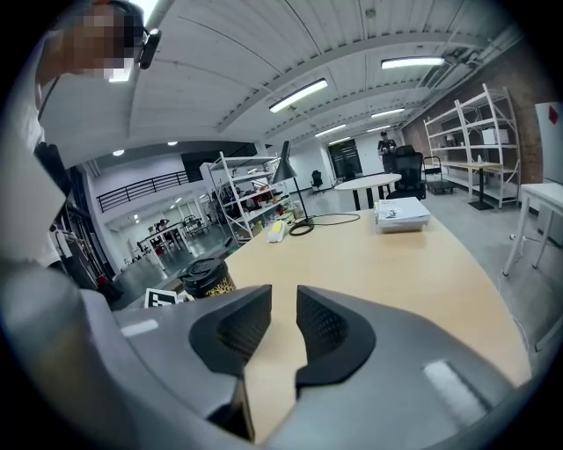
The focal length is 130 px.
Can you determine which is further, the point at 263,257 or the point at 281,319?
the point at 263,257

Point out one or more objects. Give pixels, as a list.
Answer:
- dark lid (203,266)

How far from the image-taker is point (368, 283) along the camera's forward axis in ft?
0.935

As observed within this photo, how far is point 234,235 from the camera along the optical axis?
2.785m

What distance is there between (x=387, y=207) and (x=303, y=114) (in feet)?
11.330

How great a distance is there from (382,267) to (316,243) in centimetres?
28.4

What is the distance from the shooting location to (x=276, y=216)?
3.448 m

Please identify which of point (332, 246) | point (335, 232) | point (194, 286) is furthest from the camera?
point (335, 232)

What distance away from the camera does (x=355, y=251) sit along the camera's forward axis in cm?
41.5

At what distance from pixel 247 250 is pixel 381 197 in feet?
6.475

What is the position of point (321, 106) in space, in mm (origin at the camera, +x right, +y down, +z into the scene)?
(928, -2984, 2744)

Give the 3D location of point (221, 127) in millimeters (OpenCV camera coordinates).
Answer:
(-1392, -2042, 2365)

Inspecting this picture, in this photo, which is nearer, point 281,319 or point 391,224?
point 281,319

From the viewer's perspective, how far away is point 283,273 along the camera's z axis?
17.45 inches

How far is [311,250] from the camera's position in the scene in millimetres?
525

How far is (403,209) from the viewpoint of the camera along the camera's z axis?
0.420m

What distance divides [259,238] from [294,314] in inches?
23.61

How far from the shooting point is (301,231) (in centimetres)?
72.4
